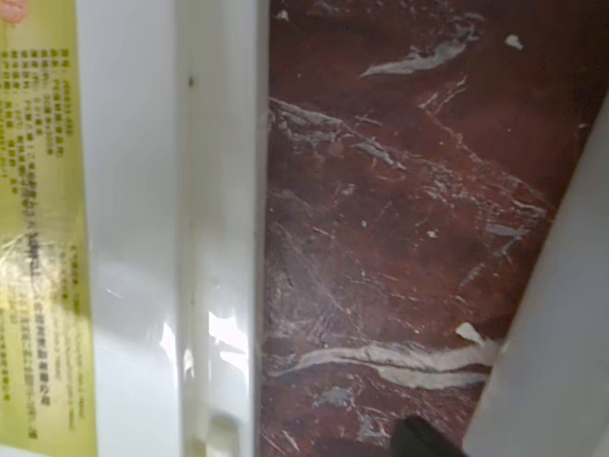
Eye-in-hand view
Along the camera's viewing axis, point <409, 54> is 195 mm out.
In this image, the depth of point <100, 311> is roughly 113 mm.
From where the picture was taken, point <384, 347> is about 231 mm away.
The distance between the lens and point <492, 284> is 224 mm.
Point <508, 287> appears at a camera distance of 224 mm.
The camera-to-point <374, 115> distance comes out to 201 mm.
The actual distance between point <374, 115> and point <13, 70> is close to 136 mm.
